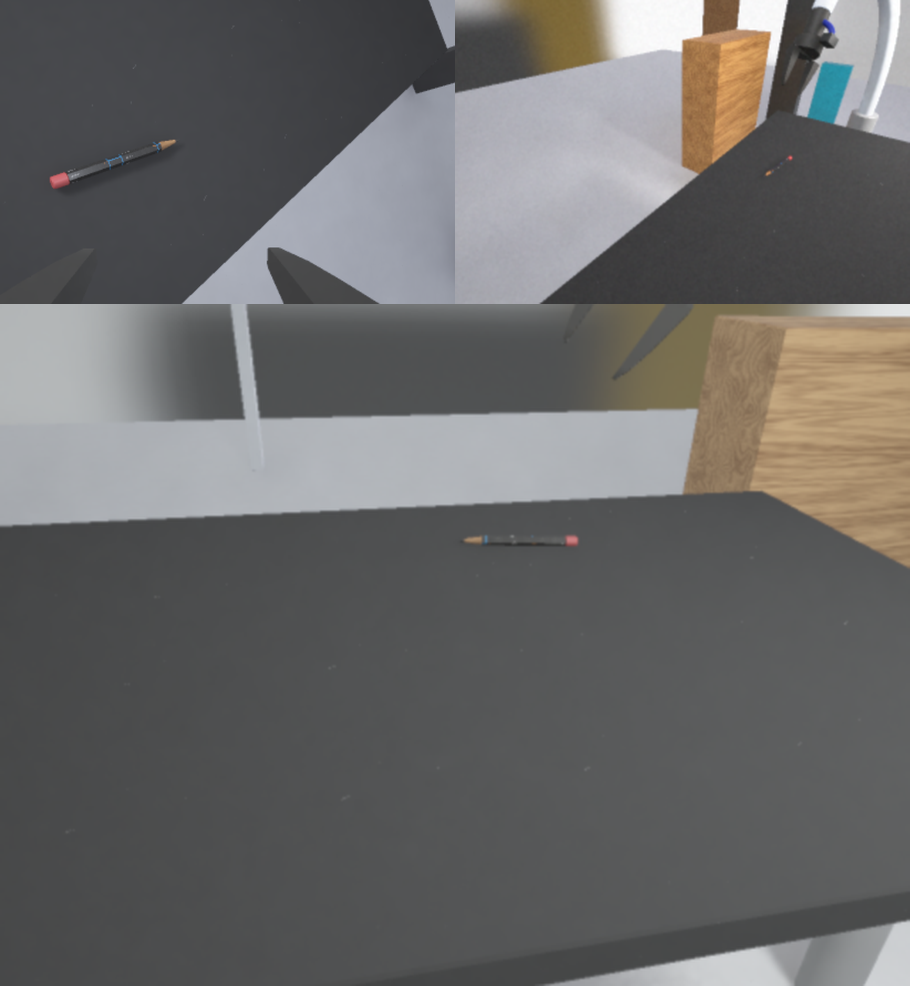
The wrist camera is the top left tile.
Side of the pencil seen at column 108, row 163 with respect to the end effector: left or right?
I'd say left.
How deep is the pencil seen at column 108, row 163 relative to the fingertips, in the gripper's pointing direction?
Approx. 7.3 inches.
